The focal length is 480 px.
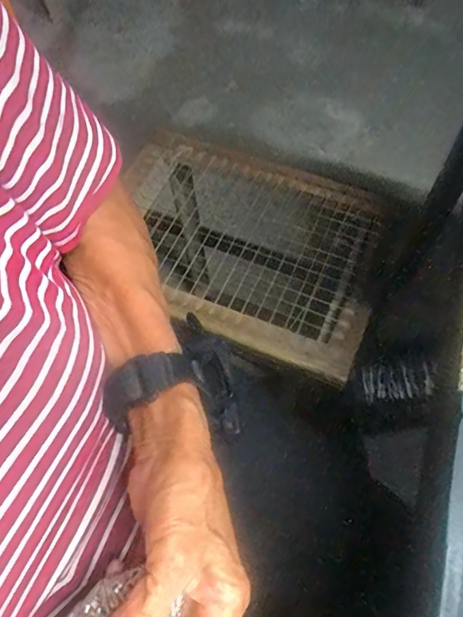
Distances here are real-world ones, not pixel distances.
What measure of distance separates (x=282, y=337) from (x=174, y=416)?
0.244 meters

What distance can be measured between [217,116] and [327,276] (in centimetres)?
99.8

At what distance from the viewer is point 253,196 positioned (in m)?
0.570

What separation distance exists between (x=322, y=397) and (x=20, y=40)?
0.384 metres

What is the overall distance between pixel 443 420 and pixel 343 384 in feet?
0.306

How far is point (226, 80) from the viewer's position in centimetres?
134.6

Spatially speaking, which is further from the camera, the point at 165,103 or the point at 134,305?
the point at 165,103

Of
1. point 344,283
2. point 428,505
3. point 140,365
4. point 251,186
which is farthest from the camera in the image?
point 251,186

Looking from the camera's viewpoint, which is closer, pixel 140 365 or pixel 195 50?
pixel 140 365

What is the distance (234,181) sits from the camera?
579 mm

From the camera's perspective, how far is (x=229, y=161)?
0.590m

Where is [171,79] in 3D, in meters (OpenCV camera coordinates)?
(-0.169, -0.646, 1.363)

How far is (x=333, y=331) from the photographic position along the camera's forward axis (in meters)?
0.496

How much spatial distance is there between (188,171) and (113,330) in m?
0.353

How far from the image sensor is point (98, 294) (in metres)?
0.300

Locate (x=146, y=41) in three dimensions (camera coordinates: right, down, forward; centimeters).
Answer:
(-25.0, -78.8, 142.8)

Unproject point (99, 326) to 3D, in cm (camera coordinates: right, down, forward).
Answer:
(-8.0, 1.1, 29.5)

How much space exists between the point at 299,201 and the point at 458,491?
38.0 centimetres

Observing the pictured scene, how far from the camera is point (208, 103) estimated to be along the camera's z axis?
1.340m

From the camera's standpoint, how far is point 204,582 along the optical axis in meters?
0.230

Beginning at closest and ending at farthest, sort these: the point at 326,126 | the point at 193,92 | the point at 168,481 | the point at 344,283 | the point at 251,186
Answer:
1. the point at 168,481
2. the point at 344,283
3. the point at 251,186
4. the point at 326,126
5. the point at 193,92

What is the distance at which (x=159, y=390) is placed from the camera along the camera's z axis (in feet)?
0.871

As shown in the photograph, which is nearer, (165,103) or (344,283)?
(344,283)
